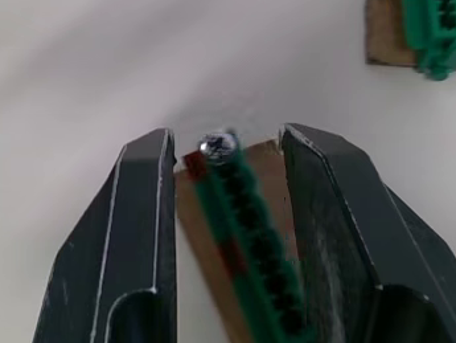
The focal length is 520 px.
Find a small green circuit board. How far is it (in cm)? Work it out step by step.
Position in the image: (249, 239)
Edges: (224, 264), (282, 242)
Size in the image = √((282 - 224)² + (264 - 242)²) = 62 px
True size ≈ 1.3 cm
Depth = focal length × true size / size in the image = 520 × 1.3 / 62 = 10.9 cm
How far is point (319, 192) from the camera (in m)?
0.077
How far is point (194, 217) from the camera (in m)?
0.115
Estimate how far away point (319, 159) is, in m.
0.078
